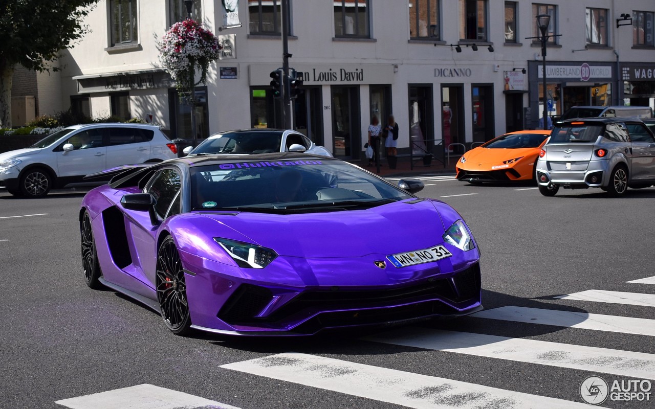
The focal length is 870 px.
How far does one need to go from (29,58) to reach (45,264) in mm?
21727

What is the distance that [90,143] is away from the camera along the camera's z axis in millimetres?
21234

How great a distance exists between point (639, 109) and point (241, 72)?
12948 millimetres

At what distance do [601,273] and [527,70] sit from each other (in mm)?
31051

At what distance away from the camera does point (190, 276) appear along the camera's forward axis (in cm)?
564

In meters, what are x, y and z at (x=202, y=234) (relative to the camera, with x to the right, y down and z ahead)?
(-0.81, 0.20, 5.67)

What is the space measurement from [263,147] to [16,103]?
2449 cm

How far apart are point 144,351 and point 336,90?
88.7 feet

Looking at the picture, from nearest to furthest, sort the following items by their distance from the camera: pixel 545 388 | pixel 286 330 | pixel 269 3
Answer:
pixel 545 388 → pixel 286 330 → pixel 269 3

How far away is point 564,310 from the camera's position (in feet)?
21.4

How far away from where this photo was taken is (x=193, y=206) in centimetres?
623

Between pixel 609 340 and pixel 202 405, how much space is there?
2687 mm

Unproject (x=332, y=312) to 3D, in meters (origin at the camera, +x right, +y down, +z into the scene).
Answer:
(0.03, 0.66, 5.32)

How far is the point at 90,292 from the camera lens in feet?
25.8

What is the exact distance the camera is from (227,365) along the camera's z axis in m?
5.17

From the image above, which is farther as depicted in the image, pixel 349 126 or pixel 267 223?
pixel 349 126

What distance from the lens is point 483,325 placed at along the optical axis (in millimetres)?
6055

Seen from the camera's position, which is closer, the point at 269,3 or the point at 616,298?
the point at 616,298

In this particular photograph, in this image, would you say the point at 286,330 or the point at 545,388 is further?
the point at 286,330

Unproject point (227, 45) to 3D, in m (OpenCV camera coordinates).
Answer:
(-3.27, -5.22, 28.64)

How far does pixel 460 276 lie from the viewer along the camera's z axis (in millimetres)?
5758

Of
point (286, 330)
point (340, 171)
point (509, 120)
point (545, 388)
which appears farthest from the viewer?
point (509, 120)

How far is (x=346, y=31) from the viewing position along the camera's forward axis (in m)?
32.1
